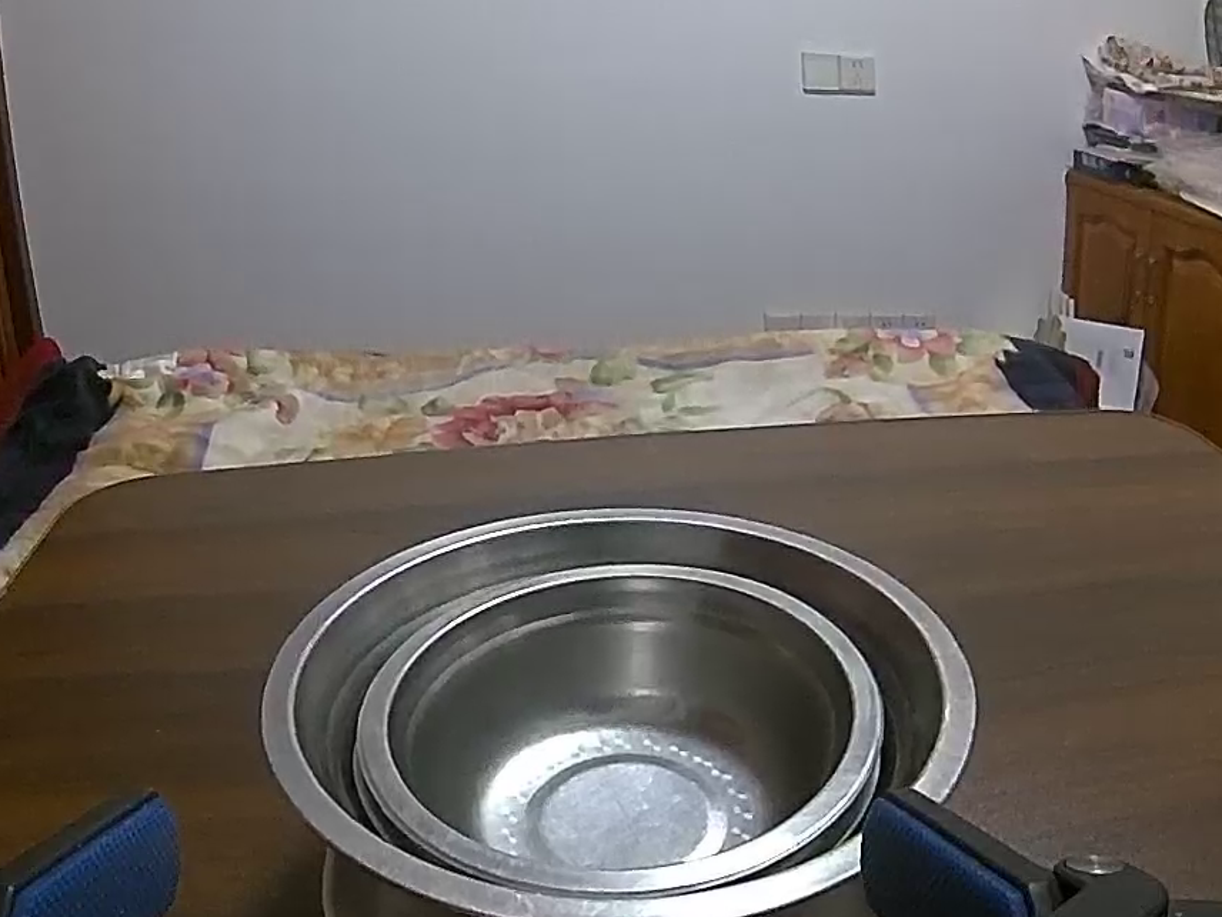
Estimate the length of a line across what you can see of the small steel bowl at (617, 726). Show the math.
Actual span ≈ 13.2 cm
Edges: (357, 729), (881, 729)
Span in pixels = 881 - 357 = 524 px
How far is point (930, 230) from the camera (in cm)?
226.4
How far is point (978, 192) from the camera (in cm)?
222.2
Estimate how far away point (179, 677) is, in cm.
40.7
